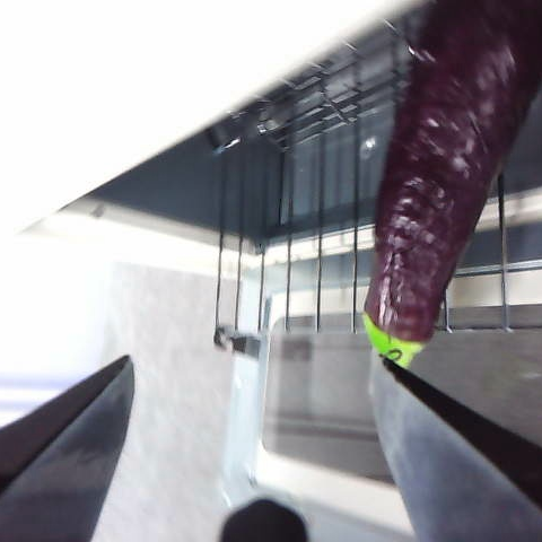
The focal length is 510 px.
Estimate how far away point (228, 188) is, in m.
0.328
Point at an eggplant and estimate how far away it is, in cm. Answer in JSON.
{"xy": [482, 51], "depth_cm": 15.2}
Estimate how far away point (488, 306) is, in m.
0.266
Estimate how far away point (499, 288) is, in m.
0.263
